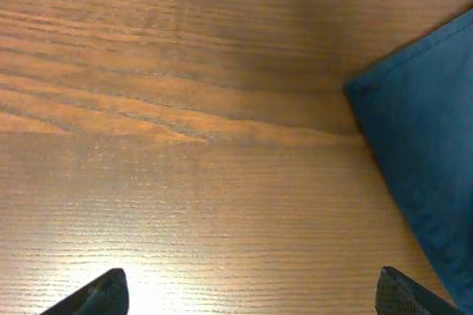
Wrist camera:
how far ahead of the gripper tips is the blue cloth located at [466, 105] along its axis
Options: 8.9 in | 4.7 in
8.9 in

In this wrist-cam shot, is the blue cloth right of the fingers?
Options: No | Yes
Yes

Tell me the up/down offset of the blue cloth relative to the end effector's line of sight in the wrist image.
Up by 0.1 in

